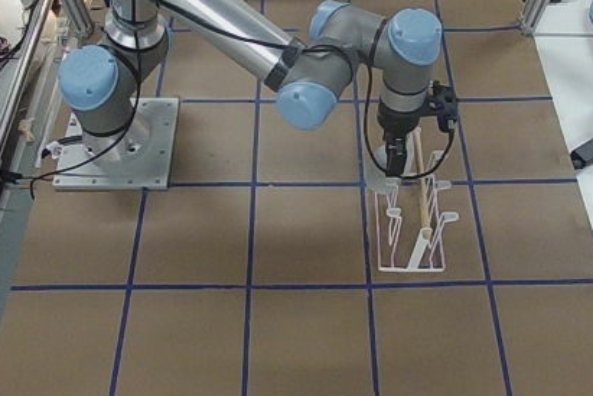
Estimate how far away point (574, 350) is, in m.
0.995
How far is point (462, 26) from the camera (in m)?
1.419
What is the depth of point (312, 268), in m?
1.085
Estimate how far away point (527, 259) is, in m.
1.085
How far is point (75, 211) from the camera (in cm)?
115.0
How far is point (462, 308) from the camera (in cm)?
103.9
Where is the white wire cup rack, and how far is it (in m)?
(409, 223), 1.131 m
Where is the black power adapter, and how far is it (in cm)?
(587, 152), 128.6 cm
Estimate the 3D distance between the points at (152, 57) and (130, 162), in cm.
24.0
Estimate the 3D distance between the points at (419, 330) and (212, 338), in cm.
39.4
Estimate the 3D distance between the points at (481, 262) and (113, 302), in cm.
74.3
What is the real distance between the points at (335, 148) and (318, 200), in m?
0.143
